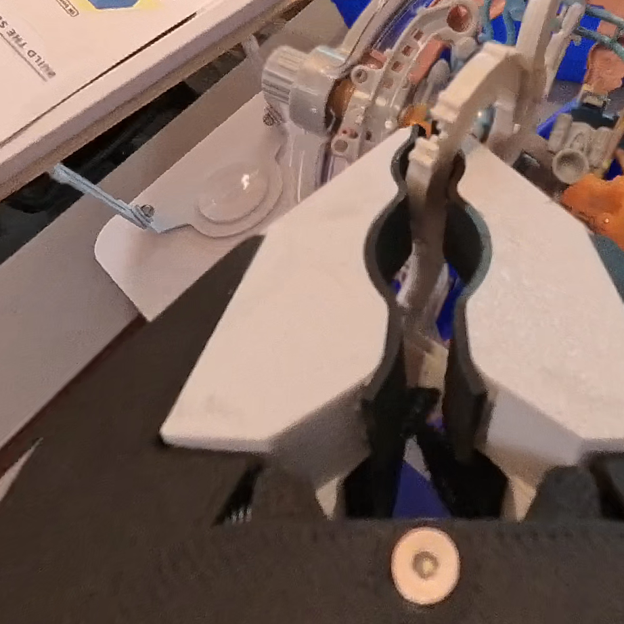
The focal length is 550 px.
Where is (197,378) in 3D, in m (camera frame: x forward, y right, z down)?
(0.079, -0.013, 0.007)

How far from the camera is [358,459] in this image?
0.081m

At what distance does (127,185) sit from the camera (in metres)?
0.540

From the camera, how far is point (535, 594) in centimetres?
5.1

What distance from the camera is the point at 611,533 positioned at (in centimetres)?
5.2

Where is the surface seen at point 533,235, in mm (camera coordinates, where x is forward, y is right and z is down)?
(88, 38, -13)

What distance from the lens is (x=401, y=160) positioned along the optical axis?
11.1 centimetres

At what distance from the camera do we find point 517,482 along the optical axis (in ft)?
0.254

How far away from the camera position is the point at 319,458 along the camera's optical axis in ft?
0.244

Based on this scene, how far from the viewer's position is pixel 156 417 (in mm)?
76

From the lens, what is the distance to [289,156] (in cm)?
47.5

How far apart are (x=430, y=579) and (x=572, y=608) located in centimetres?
1.3

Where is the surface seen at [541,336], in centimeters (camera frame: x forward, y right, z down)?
(7.4, 3.2, 0.3)
